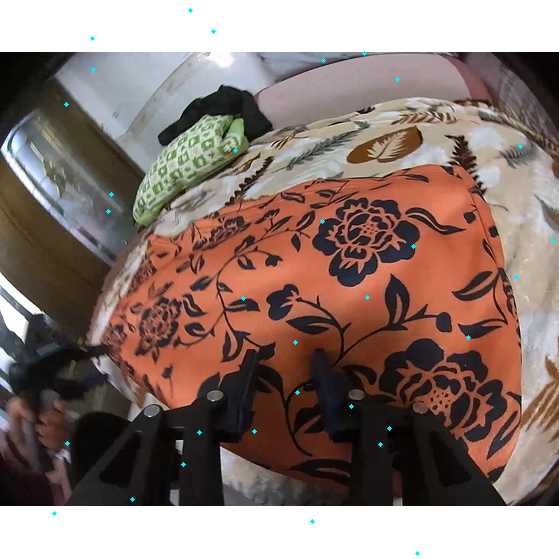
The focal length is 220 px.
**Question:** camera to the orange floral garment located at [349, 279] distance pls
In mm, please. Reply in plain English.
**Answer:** It's roughly 118 millimetres from the lens.

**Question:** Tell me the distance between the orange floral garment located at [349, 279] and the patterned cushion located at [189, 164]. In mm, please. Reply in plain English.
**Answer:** Best guess: 592 millimetres.

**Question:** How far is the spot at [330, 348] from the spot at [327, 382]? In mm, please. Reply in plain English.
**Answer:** 28 millimetres or so.

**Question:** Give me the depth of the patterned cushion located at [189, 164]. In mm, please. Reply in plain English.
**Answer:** Around 475 millimetres.

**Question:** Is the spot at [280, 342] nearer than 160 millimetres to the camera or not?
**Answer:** yes

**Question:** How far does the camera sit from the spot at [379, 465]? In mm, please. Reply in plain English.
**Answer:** Close to 42 millimetres.

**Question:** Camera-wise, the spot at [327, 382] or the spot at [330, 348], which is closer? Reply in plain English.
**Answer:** The spot at [327, 382] is nearer the lens.

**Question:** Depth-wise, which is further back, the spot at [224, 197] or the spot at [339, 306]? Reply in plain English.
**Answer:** It's the spot at [224, 197].

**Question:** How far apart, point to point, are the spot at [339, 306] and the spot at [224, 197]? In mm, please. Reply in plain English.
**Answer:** Approximately 378 millimetres.

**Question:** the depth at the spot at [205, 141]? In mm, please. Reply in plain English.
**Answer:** 438 millimetres from the camera.

